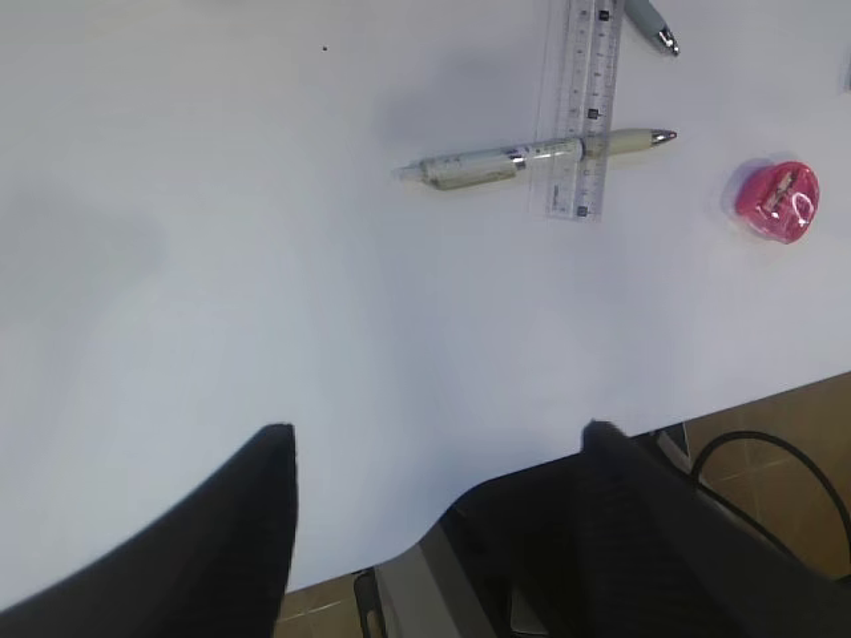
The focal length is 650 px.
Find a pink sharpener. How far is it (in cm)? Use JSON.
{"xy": [778, 200], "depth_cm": 35.2}
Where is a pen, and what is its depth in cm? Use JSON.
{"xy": [532, 156], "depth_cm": 33.7}
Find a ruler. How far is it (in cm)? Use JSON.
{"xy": [585, 106], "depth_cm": 34.4}
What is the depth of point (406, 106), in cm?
32.9
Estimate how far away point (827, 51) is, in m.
0.369
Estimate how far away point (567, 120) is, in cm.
34.3
